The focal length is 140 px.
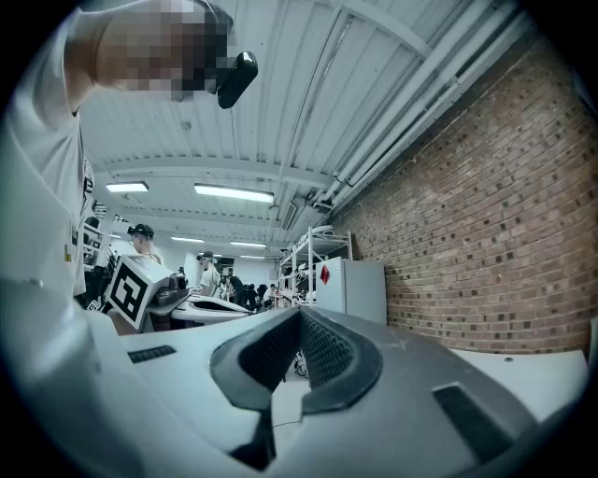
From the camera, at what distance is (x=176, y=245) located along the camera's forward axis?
4235 mm

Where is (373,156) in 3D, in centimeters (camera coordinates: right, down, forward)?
(75.1, -84.4, 126.2)

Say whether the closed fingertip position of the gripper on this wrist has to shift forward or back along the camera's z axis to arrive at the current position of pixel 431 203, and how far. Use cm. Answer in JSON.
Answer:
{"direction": "forward", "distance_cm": 81.0}

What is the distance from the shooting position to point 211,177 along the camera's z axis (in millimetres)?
2083

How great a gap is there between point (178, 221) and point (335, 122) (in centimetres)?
425.7

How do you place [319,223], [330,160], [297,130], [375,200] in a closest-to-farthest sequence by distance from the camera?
1. [297,130]
2. [375,200]
3. [330,160]
4. [319,223]

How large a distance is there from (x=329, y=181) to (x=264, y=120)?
1.234m

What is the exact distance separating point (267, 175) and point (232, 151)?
0.607 m

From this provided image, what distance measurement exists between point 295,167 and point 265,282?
400.6 centimetres

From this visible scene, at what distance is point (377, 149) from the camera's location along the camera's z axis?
1182 millimetres

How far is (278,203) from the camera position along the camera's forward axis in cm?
291.2

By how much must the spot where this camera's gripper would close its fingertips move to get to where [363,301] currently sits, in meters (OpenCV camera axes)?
(0.553, 0.517, 1.021)

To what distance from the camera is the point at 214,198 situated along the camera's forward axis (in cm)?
267.7

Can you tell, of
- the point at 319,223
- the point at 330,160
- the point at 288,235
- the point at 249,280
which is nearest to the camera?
the point at 330,160

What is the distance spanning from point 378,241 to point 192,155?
2776 millimetres

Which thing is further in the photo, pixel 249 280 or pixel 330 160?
pixel 249 280

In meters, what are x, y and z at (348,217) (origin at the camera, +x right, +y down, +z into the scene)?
(0.752, -0.299, 2.146)

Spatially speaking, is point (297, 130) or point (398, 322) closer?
point (398, 322)

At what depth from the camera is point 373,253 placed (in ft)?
5.159

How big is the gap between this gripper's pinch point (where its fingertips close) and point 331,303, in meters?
1.261

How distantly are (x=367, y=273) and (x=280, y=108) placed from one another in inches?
74.19

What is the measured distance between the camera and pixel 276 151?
1.713m

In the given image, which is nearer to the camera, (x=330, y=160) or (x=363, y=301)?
(x=363, y=301)

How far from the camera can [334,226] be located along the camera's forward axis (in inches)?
102.72

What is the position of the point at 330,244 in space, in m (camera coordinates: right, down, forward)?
(0.427, 0.107, 2.044)

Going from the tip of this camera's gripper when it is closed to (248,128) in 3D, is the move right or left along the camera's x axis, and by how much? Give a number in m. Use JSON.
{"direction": "left", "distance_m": 0.620}

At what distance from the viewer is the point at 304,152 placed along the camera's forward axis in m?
1.737
